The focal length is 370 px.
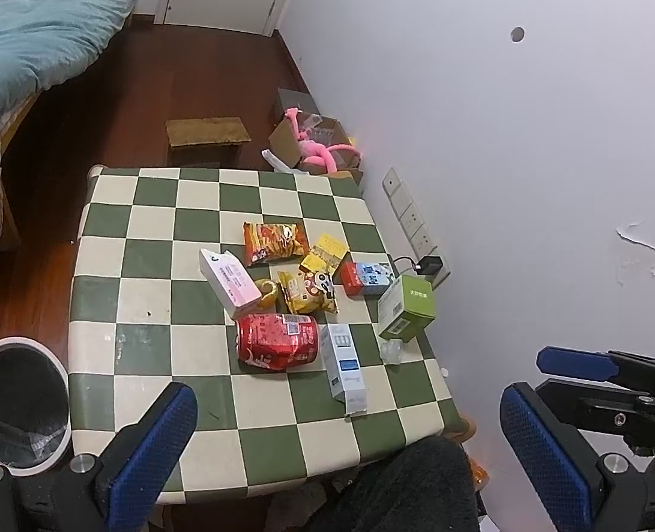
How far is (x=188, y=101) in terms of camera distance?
1600 millimetres

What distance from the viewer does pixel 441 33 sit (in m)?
0.987

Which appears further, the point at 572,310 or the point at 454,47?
the point at 454,47

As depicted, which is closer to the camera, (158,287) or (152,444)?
(152,444)

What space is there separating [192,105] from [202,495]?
169.2 cm

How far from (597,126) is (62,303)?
1.396 m

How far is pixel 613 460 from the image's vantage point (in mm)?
61

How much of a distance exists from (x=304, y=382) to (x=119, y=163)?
3.849ft

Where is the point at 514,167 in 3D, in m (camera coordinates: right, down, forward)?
(0.461, -0.250, 0.813)

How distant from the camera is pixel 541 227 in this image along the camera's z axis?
2.467 feet

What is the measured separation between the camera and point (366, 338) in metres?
0.595

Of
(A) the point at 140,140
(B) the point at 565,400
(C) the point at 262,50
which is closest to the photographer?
(B) the point at 565,400

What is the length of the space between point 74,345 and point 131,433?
441 millimetres

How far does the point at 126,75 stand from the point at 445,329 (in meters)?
1.948

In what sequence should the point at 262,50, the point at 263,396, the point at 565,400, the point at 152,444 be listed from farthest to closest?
1. the point at 262,50
2. the point at 263,396
3. the point at 565,400
4. the point at 152,444

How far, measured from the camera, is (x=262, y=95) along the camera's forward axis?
186.2cm

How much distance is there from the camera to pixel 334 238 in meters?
0.691

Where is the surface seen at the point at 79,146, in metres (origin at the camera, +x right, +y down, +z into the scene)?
(-0.995, -0.482, 1.176)

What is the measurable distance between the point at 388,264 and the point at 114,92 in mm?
1633

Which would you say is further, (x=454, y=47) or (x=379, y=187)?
(x=379, y=187)

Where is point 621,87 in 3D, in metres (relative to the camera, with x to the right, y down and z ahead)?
(0.611, -0.387, 0.527)

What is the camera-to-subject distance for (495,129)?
85.7cm

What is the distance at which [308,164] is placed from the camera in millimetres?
1258
